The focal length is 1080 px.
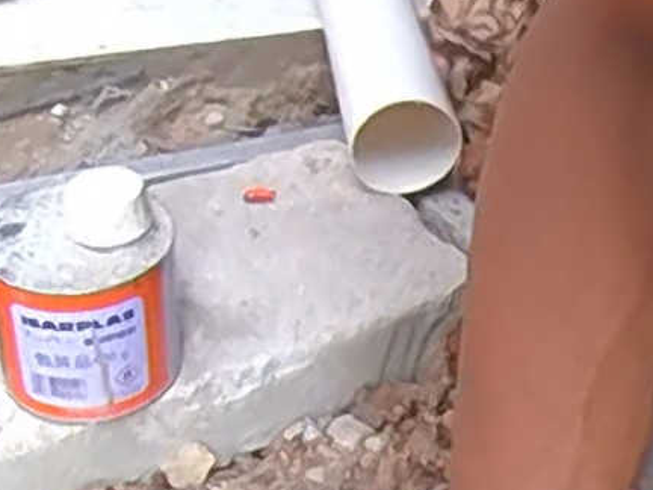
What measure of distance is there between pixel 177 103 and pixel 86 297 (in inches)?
15.49

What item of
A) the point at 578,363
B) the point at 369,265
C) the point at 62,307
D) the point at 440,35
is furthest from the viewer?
the point at 440,35

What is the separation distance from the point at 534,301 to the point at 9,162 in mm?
574

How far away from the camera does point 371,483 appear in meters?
0.587

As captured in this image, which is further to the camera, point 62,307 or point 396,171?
point 396,171

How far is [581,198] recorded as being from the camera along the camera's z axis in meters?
0.339

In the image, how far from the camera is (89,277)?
20.80 inches

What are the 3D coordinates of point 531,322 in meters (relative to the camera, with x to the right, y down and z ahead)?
(0.066, 0.025, 0.351)

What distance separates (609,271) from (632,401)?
0.137 feet

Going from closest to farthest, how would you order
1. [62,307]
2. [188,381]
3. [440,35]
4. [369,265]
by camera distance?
[62,307] < [188,381] < [369,265] < [440,35]

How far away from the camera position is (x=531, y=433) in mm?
345

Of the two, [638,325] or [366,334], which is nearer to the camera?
[638,325]

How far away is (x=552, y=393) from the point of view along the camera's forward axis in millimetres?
343

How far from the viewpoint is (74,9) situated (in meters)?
0.955

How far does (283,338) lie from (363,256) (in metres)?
0.092

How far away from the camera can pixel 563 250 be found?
34.2 cm

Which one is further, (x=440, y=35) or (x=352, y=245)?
(x=440, y=35)

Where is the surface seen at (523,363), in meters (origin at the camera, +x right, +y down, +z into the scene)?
(0.064, 0.038, 0.350)

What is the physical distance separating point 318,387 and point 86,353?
0.518 ft

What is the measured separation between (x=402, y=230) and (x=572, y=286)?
0.370 m

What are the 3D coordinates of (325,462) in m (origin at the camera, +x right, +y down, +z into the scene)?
(0.000, 0.123, 0.610)

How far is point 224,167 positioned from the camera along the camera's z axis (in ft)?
2.547

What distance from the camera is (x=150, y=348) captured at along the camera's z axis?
0.558 meters
